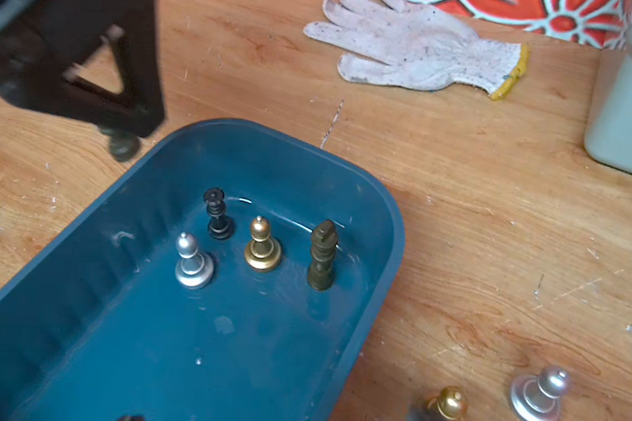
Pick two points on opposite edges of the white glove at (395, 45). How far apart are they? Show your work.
True size ≈ 20.7 cm
Edges: (325, 15), (507, 93)
Size in pixels = √((507 - 325)² + (93 - 15)²) = 198 px
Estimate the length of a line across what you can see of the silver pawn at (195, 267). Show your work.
True size ≈ 3.4 cm
Edges: (195, 237), (195, 288)
Size in pixels = 288 - 237 = 51 px
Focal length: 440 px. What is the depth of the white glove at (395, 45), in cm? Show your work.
Distance from the camera = focal length · true size / size in pixels = 440 · 20.7 / 198 = 46.0 cm
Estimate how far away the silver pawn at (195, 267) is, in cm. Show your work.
Distance from the camera = focal length · true size / size in pixels = 440 · 3.4 / 51 = 29.3 cm
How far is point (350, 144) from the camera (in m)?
0.38
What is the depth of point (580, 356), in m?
0.25
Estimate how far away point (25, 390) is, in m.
0.24
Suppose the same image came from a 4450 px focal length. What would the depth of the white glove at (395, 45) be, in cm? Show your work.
Distance from the camera = focal length · true size / size in pixels = 4450 · 20.7 / 198 = 465.2 cm
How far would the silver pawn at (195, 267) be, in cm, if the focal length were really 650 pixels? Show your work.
Distance from the camera = focal length · true size / size in pixels = 650 · 3.4 / 51 = 43.3 cm
